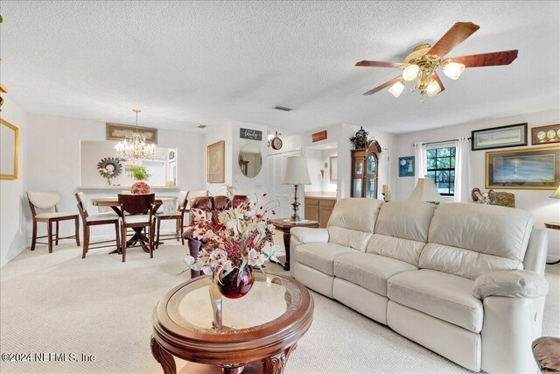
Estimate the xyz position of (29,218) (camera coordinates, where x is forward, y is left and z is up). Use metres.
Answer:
(4.40, 4.31, -0.54)

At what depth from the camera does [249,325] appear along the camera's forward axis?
3.94 ft

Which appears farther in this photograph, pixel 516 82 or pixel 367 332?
pixel 516 82

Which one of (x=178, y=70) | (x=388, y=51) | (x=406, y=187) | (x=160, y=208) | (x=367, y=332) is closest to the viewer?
(x=367, y=332)

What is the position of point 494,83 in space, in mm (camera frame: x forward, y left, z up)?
(3020, -2536, 1219)

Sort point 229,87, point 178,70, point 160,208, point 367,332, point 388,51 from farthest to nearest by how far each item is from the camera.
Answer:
point 160,208, point 229,87, point 178,70, point 388,51, point 367,332

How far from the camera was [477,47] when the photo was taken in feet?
7.31

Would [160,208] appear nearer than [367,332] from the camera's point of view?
No

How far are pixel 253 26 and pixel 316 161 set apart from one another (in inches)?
189

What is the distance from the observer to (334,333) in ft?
6.32

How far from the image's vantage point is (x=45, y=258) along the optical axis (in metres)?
3.66

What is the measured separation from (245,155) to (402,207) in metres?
3.34

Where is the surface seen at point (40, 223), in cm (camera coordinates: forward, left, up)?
(461, 432, -66)

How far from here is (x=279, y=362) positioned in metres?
1.16

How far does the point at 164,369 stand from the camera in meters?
1.22

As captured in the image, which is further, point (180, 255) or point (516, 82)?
point (180, 255)

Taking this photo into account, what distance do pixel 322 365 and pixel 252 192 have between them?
13.1 ft

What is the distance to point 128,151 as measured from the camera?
15.3 ft

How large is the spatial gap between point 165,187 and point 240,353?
542 cm

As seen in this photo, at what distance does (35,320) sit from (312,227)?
282cm

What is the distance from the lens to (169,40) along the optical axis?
215 centimetres

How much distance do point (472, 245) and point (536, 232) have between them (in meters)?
0.40

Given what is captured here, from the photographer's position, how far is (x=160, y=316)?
1.24 metres
